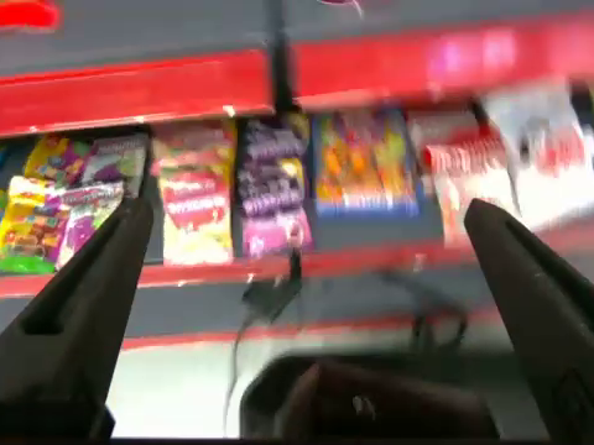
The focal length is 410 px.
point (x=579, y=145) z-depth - 25.5 in
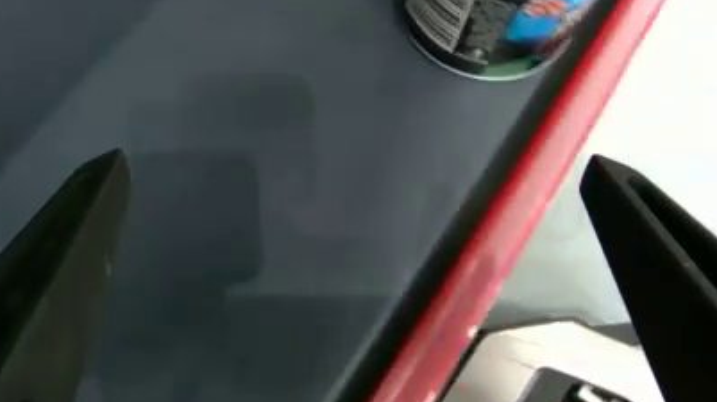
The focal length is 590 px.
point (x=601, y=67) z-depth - 9.0 in
